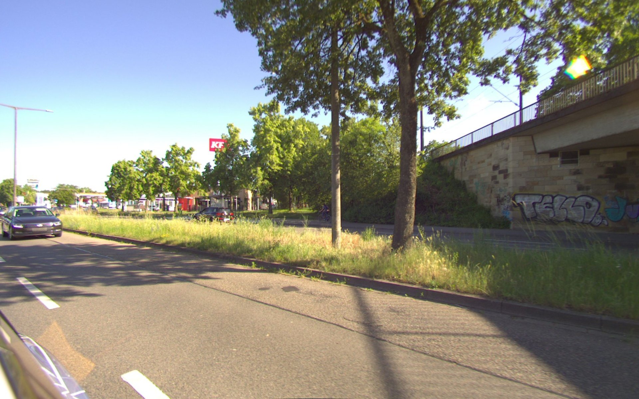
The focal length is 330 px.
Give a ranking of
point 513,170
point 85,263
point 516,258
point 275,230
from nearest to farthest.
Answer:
point 516,258, point 85,263, point 275,230, point 513,170

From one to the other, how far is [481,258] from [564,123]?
1487cm

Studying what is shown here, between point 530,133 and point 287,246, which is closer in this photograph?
point 287,246

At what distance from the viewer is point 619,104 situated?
46.4 feet

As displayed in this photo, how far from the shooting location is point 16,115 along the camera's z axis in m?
36.0

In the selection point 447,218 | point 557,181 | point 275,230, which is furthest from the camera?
point 447,218

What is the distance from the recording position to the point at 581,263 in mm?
5697

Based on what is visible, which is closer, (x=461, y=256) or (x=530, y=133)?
(x=461, y=256)

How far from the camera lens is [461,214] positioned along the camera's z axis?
2344 centimetres

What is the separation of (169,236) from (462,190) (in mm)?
22291

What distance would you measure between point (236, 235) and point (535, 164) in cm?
1801

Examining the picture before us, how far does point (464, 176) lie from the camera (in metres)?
26.7

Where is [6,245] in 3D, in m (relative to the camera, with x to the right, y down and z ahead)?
(-11.83, 1.77, 12.74)

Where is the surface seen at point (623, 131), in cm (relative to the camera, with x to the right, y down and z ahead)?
(1329, -282, 1427)

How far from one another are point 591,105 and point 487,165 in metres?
8.94

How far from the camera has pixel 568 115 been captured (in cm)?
1617

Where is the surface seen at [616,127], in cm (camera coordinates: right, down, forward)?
(1315, -300, 1446)

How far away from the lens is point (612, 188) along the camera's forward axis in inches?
682

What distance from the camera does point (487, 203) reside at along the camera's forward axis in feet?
76.1

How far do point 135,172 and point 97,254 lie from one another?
57.7 metres

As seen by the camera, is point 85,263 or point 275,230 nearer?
point 85,263

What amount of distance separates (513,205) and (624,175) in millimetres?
5224

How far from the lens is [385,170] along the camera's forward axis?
2604 cm
